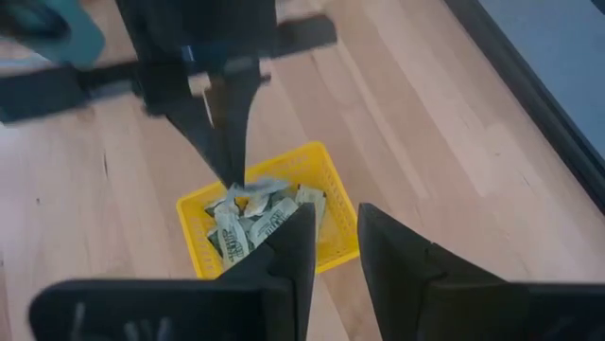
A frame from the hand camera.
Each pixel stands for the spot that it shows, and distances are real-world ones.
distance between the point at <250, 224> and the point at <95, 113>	26.6 centimetres
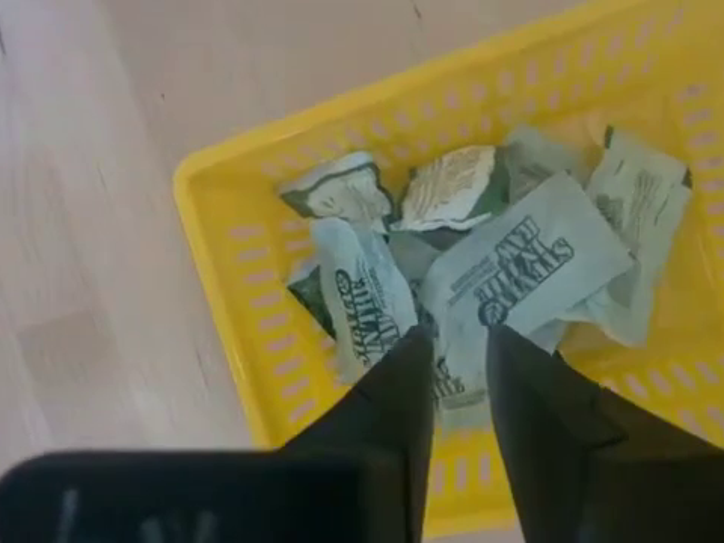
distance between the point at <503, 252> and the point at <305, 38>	10.8 centimetres
